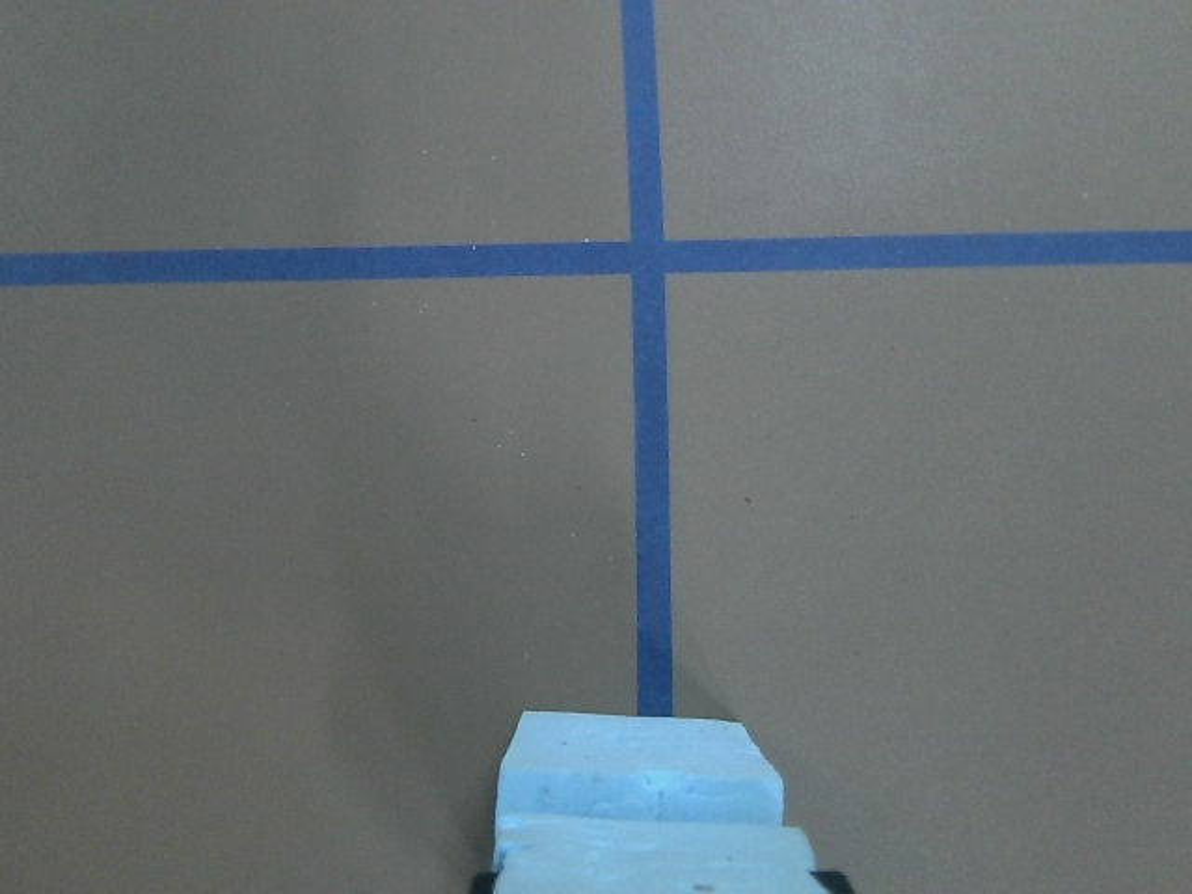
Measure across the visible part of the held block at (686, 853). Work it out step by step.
True size: about 6.0 cm
Edges: (498, 853), (811, 853)
Size in the image = 811 - 498 = 313 px
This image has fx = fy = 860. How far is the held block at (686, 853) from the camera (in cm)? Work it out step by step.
Depth = focal length * true size / size in the image = 860 * 6.0 / 313 = 16.5 cm
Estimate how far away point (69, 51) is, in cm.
26.8
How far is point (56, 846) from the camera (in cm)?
24.7
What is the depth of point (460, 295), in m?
0.260
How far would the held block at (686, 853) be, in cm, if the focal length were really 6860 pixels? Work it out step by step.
Depth = focal length * true size / size in the image = 6860 * 6.0 / 313 = 131.5 cm
